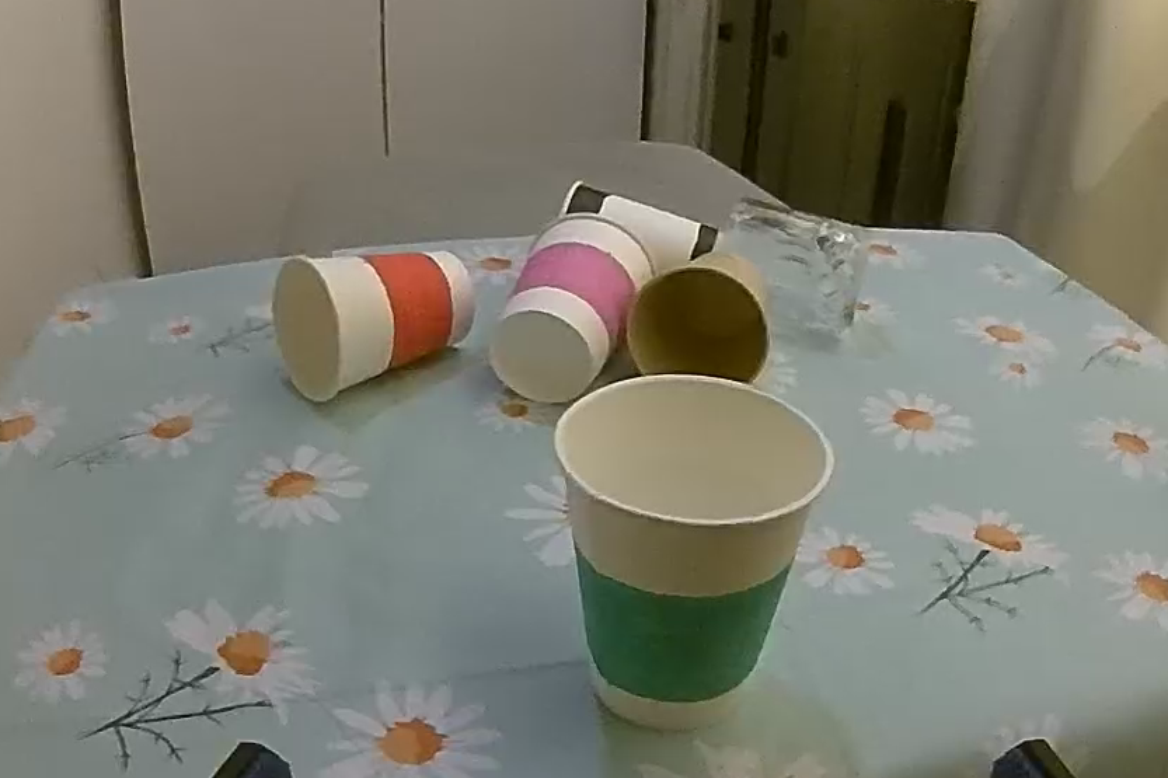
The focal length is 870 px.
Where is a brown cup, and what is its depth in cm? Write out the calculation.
Pixel: (698, 321)
Edge pixels: (633, 308), (765, 320)
Size in pixels = sqrt((765 - 633)^2 + (320 - 308)^2) = 133 px
Real size: about 6.6 cm
Depth = focal length * real size / size in pixels = 870 * 6.6 / 133 = 43.2 cm
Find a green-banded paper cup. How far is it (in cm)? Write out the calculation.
Pixel: (698, 480)
Edge pixels: (598, 697), (721, 381)
Size in pixels = sqrt((721 - 598)^2 + (697 - 381)^2) = 339 px
Real size: about 10.4 cm
Depth = focal length * real size / size in pixels = 870 * 10.4 / 339 = 26.7 cm
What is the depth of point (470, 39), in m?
1.412
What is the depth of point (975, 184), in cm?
120.0
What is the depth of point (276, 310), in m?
0.415
